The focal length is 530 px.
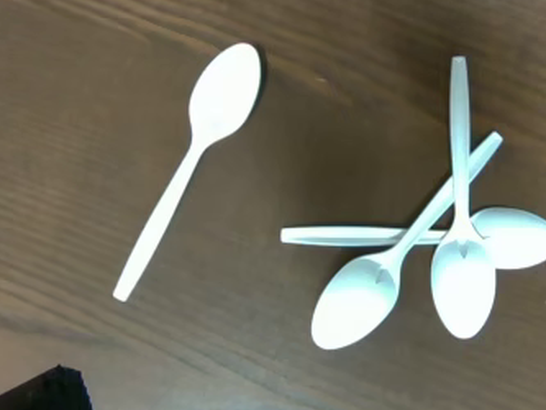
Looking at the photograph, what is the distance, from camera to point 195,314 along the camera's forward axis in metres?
0.315

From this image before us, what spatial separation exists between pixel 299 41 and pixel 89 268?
0.623 ft

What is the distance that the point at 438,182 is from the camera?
12.56 inches

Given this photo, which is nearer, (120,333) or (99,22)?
(120,333)

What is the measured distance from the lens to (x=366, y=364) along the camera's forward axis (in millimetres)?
302

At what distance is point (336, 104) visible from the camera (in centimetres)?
33.4

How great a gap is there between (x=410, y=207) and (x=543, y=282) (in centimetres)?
9.1

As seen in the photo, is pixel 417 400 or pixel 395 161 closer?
pixel 417 400

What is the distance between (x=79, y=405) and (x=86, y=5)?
32.0 cm

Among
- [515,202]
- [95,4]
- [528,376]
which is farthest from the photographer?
[95,4]

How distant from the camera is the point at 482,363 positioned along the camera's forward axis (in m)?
0.297

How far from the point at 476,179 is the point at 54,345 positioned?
267 mm

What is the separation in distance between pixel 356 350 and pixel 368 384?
2.0 cm

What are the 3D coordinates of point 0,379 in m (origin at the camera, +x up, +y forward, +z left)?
(-0.099, 0.317, 0.152)

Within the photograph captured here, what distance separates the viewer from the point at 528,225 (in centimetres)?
30.3

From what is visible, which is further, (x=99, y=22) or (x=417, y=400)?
(x=99, y=22)

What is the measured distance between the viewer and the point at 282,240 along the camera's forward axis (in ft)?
1.040

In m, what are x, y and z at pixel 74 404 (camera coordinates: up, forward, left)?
(-0.035, 0.097, 0.034)

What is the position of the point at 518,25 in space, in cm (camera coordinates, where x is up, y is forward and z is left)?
(11.9, 33.6, -16.2)

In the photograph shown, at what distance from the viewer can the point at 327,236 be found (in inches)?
12.40

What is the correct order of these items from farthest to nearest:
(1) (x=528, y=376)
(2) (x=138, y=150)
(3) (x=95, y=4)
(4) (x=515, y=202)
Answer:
(3) (x=95, y=4) → (2) (x=138, y=150) → (4) (x=515, y=202) → (1) (x=528, y=376)

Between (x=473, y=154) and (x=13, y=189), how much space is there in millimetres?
280

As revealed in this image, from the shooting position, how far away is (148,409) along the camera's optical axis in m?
0.307
